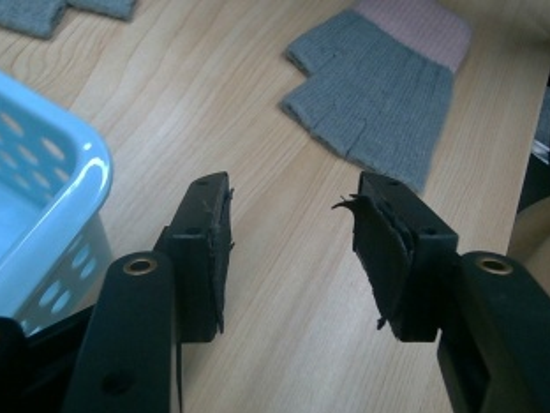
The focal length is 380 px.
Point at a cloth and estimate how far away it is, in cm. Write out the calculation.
Position in the image: (371, 101)
Opposite edges: (286, 51), (449, 104)
Size in pixels = √((449 − 286)² + (104 − 51)²) = 171 px
Real size ≈ 11.2 cm
Depth = focal length × real size / size in pixels = 380 × 11.2 / 171 = 24.9 cm
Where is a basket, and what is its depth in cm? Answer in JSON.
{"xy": [4, 172], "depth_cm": 15.5}
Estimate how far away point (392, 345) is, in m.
0.181
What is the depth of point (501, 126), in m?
0.260
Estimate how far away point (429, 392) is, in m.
0.175
